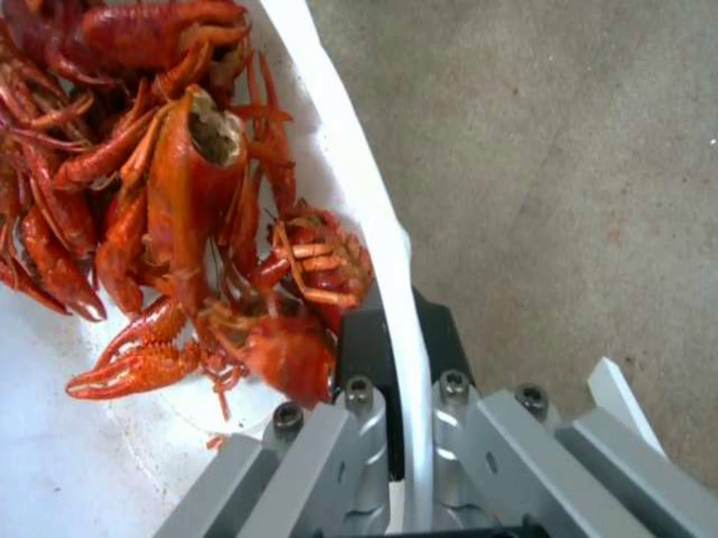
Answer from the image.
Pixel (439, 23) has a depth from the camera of 62.9 cm.
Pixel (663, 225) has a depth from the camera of 61.3 cm.
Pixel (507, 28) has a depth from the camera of 60.9 cm.
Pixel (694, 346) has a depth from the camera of 64.2 cm.
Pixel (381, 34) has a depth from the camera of 65.3 cm.
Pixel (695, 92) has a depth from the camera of 56.9 cm.
